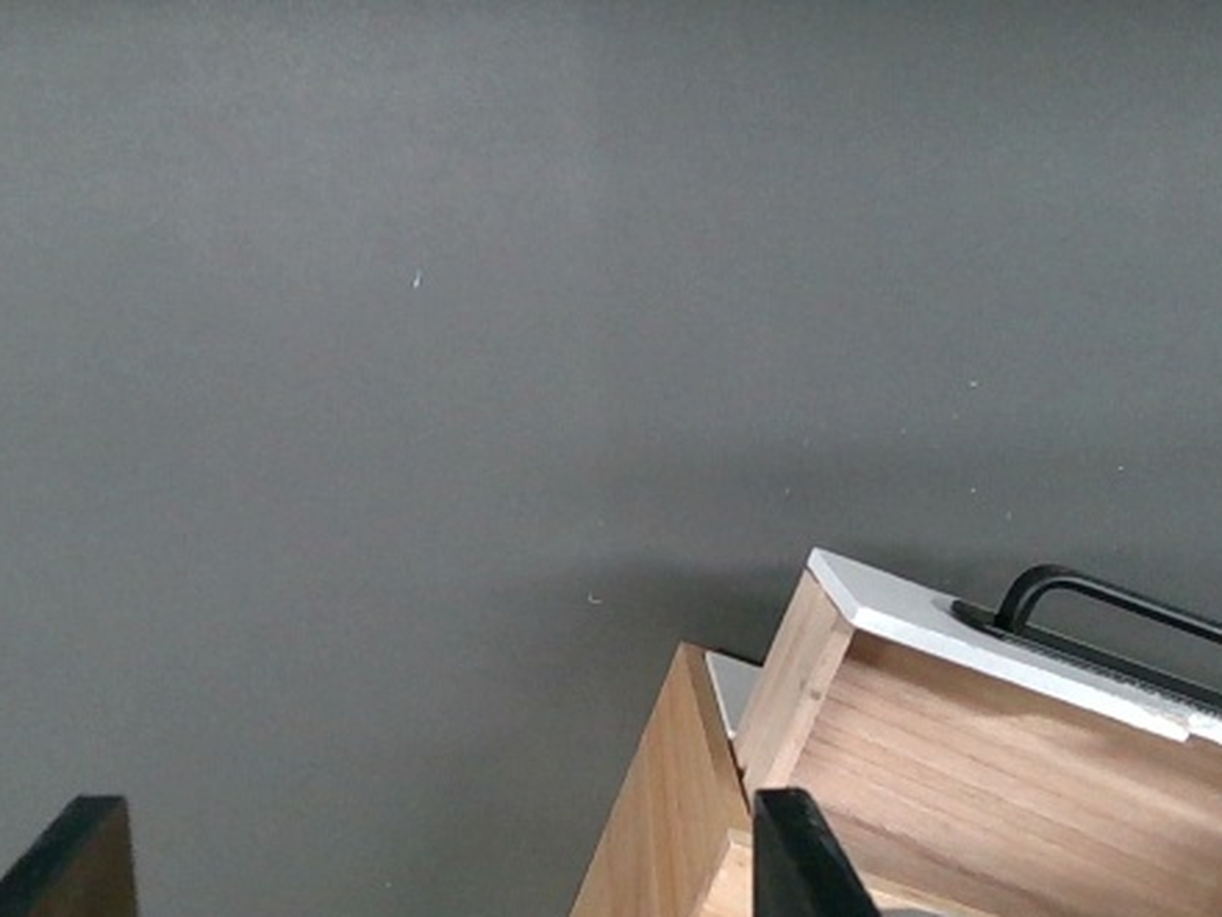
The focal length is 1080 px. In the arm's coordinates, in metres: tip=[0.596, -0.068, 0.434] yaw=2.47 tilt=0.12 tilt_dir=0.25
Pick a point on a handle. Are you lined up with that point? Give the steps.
Handle: at (1181, 618)
Where the gripper would land: (551, 424)
Gap right in the picture ≈ 0.266 m
Gap up in the picture ≈ -0.060 m
Picture right, in the arm's axes = (cos(yaw), sin(yaw)) = (cos(2.47), sin(2.47)) = (-0.783, 0.622)
Picture up, in the arm's axes = (-sin(yaw), cos(yaw)) = (-0.622, -0.783)
Move = gap right * picture right + gap up * picture up = 0.266 * (-0.783, 0.622) + (-0.060) * (-0.622, -0.783) = (-0.171, 0.212) m
Target = tip + move = (0.596, -0.068) + (-0.171, 0.212) = (0.425, 0.144) m
Length of the move = sqrt((-0.171)^2 + 0.212^2) = 0.272 m
Lined up (within 0.02 m)? 0.272 >= 0.02, so no
